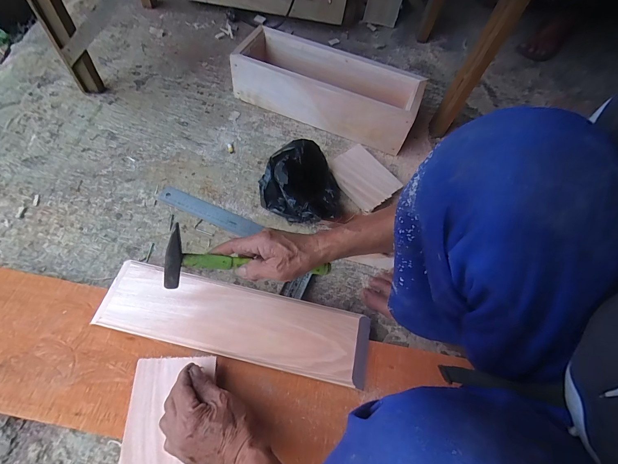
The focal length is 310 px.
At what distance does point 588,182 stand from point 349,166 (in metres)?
0.50

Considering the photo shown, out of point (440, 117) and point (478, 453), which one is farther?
point (440, 117)

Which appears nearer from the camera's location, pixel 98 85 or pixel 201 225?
pixel 201 225

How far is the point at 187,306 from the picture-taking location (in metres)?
0.47

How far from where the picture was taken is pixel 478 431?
0.14 meters

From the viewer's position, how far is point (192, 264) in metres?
0.41

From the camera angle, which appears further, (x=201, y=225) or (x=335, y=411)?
(x=201, y=225)

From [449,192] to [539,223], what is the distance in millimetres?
55

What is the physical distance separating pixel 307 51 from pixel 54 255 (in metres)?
0.69

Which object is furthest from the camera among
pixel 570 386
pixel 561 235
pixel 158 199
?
pixel 158 199

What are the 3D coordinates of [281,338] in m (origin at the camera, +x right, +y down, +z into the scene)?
(-0.043, 0.164, 0.470)

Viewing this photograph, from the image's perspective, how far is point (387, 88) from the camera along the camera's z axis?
767 mm

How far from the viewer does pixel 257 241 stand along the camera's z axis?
0.41 metres

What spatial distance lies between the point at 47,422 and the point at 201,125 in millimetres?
611

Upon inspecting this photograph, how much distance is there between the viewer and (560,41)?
1.01 m

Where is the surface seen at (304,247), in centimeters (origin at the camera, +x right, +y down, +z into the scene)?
(-0.7, 2.1, 41.0)

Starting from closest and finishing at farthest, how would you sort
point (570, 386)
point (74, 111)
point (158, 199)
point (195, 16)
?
point (570, 386)
point (158, 199)
point (74, 111)
point (195, 16)

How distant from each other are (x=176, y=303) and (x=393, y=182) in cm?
49.2

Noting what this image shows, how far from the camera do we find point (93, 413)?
416 mm

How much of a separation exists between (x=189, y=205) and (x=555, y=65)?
47.99 inches

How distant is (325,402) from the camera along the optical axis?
0.46 metres

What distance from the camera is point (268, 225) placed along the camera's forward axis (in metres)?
0.62

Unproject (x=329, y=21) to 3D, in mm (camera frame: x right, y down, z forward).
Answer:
(60, -645, 951)
